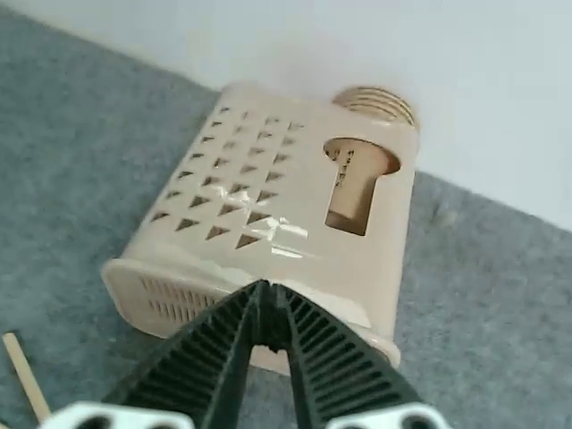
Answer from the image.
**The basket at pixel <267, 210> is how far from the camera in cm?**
21.7

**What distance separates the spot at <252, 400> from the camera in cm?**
22.1

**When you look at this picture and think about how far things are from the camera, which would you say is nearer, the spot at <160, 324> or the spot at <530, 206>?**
spot at <160, 324>

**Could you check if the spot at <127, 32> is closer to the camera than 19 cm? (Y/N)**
N.

